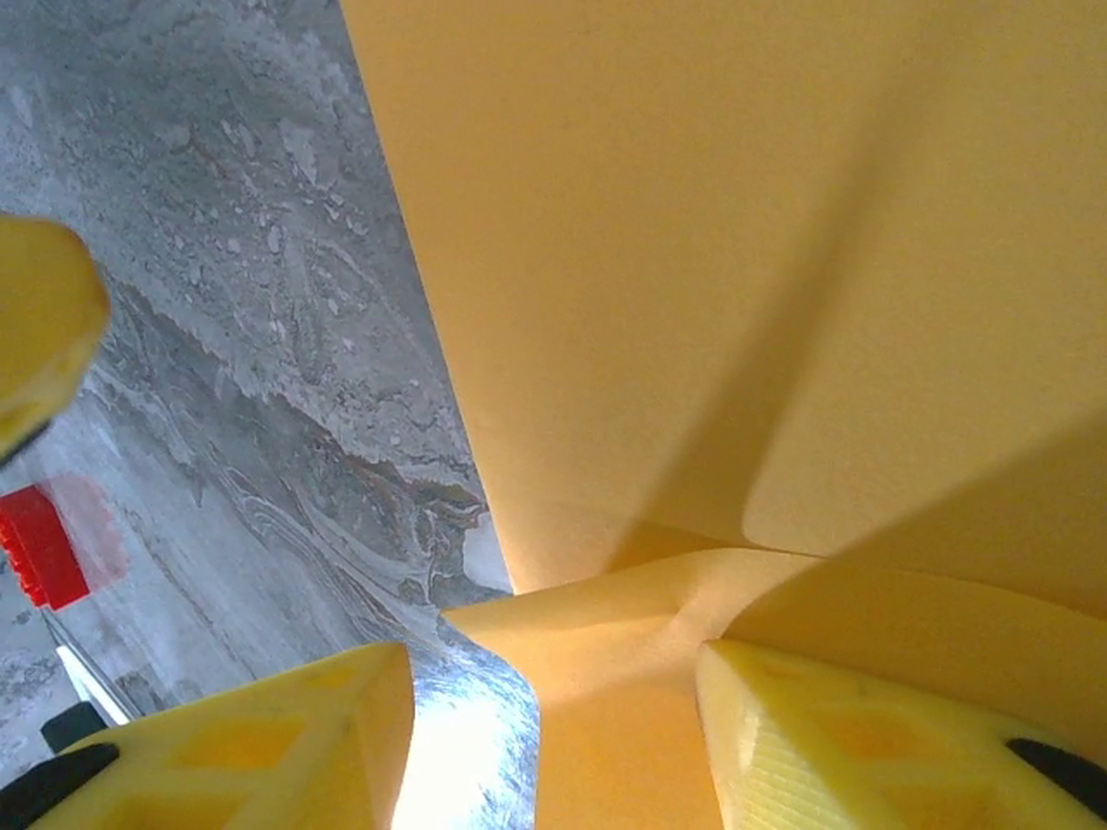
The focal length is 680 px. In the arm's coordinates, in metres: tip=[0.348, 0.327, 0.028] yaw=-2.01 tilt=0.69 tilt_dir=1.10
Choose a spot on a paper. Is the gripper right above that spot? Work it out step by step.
Paper: pixel (692, 258)
Going straight down, the gripper lands at: (593, 643)
Error right in the image ≈ 0.009 m
Error up in the image ≈ 0.056 m
Image right, in the arm's axes = (cos(yaw), sin(yaw)) = (cos(-2.01), sin(-2.01)) = (-0.425, -0.905)
Image up, in the arm's axes = (-sin(yaw), cos(yaw)) = (0.905, -0.425)
Move = error right × image right + error up × image up = 0.009 × (-0.425, -0.905) + 0.056 × (0.905, -0.425) = (0.047, -0.032) m
Target = tip + move = (0.348, 0.327) + (0.047, -0.032) = (0.395, 0.295) m
Distance to move = √(0.047² + (-0.032)²) = 0.057 m
Lined up (within 0.02 m)? 0.057 ≥ 0.02, so no
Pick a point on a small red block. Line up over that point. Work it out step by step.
Small red block: pixel (44, 545)
Going straight down, the gripper lands at: (593, 643)
Error right in the image ≈ -0.366 m
Error up in the image ≈ -0.139 m (measured parallel to the ground, though from here the point appears above the landing spot)
Image right, in the arm's axes = (cos(yaw), sin(yaw)) = (cos(-2.01), sin(-2.01)) = (-0.425, -0.905)
Image up, in the arm's axes = (-sin(yaw), cos(yaw)) = (0.905, -0.425)
Move = error right × image right + error up × image up = -0.366 × (-0.425, -0.905) + (-0.139) × (0.905, -0.425) = (0.030, 0.390) m
Target = tip + move = (0.348, 0.327) + (0.030, 0.390) = (0.378, 0.717) m
Distance to move = √(0.030² + 0.390²) = 0.391 m
Lined up before moving (within 0.02 m)? 0.391 ≥ 0.02, so no
